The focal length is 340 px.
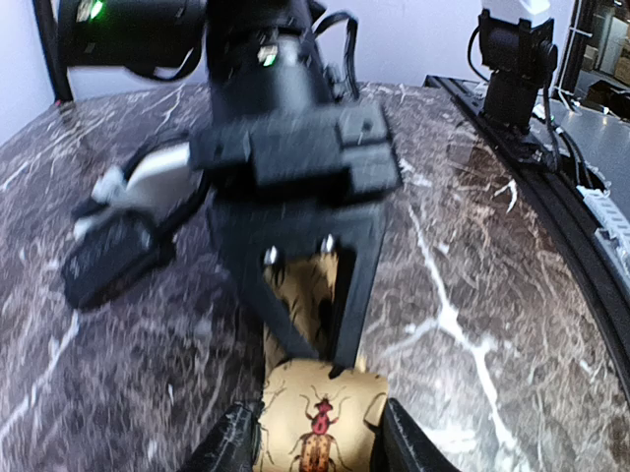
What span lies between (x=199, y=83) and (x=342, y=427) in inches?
20.88

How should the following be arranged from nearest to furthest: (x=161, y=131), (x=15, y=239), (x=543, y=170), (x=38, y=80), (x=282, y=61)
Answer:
(x=282, y=61)
(x=15, y=239)
(x=543, y=170)
(x=161, y=131)
(x=38, y=80)

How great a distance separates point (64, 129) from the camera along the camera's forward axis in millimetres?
389

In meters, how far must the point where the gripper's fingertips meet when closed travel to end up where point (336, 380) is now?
0.014

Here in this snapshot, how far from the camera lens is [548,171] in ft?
0.953

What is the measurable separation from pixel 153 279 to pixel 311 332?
0.106 meters

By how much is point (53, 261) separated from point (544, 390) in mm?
326

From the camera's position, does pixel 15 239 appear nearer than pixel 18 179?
Yes

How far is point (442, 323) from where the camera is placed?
17.1 centimetres

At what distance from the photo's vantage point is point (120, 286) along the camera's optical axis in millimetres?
131

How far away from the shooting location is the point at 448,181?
0.271 meters

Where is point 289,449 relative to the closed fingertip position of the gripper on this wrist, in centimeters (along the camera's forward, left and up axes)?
(-1.6, 0.7, -0.2)

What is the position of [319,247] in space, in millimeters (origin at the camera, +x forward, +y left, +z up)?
(122, -5, -4)

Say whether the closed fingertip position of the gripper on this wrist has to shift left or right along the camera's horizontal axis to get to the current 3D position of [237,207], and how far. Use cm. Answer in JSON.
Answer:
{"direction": "left", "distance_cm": 2.7}

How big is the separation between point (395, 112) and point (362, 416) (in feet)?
1.224

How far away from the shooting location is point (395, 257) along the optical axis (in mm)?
207

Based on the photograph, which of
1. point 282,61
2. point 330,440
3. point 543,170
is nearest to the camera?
point 330,440

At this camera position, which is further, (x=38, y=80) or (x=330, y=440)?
(x=38, y=80)

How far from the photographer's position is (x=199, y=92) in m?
0.446

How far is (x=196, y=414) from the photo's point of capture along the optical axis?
5.28 inches

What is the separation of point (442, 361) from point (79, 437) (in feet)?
0.607

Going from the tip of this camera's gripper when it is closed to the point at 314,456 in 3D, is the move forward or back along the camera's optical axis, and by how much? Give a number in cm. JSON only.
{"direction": "back", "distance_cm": 1.7}

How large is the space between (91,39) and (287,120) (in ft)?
0.287

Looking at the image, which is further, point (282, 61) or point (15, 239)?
point (15, 239)

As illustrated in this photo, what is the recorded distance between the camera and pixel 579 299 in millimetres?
175

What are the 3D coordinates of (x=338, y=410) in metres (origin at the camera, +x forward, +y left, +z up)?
(0.083, -0.009, -0.047)

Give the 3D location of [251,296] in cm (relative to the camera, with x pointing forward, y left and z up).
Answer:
(12.2, 2.0, -2.2)
